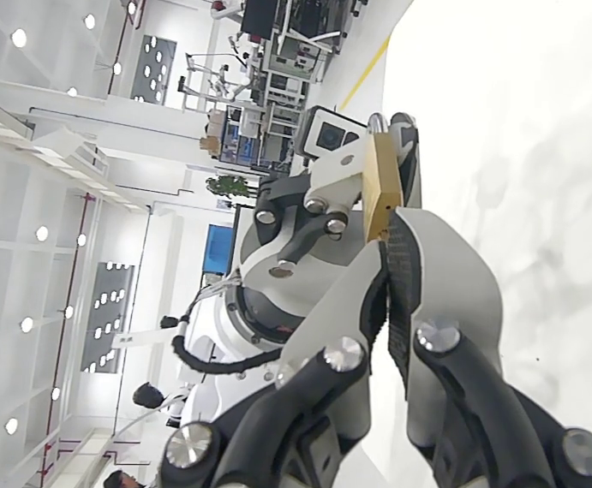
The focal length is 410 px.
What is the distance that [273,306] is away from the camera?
9.40 inches

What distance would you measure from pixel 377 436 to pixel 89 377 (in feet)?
21.463

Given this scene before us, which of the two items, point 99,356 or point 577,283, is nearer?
point 577,283

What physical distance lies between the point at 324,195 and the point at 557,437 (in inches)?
4.91

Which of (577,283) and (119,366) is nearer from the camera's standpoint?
(577,283)

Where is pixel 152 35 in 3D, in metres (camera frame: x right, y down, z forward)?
(-2.052, -3.032, 6.166)

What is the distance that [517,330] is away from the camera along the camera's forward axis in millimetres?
239

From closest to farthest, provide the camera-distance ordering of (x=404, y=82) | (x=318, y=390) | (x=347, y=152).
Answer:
(x=318, y=390) → (x=347, y=152) → (x=404, y=82)

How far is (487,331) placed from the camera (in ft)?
0.294

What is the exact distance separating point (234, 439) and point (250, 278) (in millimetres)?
140

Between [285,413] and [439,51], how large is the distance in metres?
0.436

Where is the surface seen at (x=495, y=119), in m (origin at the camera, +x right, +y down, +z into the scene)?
(0.151, -0.095, 0.287)

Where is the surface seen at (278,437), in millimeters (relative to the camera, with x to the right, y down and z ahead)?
(-3, 33, 71)

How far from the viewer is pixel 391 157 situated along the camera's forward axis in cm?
14.2

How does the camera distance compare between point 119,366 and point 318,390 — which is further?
point 119,366

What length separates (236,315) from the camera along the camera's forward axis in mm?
262

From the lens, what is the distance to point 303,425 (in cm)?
7.6

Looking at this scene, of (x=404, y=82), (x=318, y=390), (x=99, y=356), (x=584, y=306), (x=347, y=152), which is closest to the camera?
(x=318, y=390)

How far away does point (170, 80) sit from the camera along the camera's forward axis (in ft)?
20.382

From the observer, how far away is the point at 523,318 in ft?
0.766

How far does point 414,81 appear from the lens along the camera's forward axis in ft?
1.542

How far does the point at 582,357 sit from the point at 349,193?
146mm
